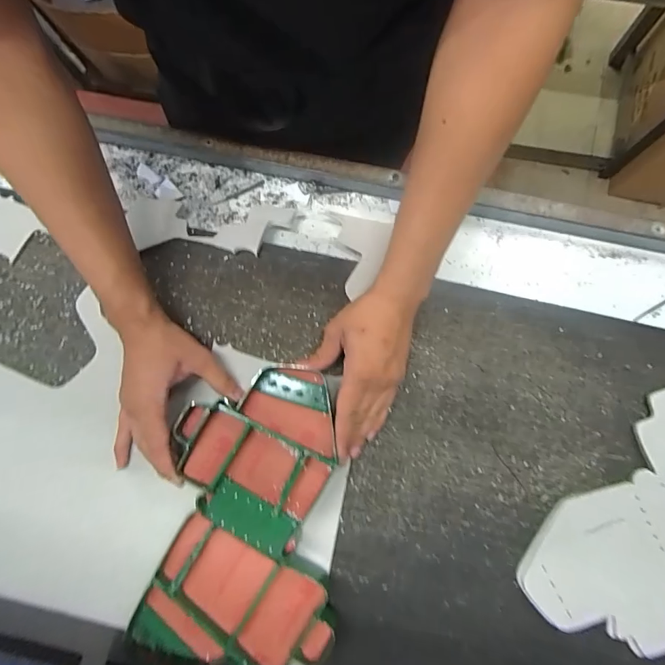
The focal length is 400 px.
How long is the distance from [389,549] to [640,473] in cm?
26.0

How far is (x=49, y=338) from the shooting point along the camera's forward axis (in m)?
0.450

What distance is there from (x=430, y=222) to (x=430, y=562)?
32.4 cm

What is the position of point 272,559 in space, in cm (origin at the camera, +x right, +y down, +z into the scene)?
(-5.5, 21.1, 37.1)

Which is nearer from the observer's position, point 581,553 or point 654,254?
point 581,553

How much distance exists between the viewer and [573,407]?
0.400 m

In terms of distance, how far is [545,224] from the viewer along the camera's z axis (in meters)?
0.459

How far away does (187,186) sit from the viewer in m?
0.503

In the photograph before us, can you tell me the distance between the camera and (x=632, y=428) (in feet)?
1.285

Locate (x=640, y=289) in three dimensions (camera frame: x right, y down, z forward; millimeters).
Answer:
(355, -49, 446)

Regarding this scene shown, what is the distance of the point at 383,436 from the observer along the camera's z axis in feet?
1.336

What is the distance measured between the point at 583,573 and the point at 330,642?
0.245 metres

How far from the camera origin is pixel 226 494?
385 mm

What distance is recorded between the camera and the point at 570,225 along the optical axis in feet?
1.490

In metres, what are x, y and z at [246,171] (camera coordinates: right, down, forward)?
(-0.104, -0.198, 0.500)

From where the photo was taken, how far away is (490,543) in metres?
0.383

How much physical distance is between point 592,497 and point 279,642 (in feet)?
1.075

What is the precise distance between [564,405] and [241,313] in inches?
13.95

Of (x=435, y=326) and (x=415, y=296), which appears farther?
(x=435, y=326)

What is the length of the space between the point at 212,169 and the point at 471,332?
1.205 feet

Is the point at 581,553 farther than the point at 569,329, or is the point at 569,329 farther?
the point at 569,329
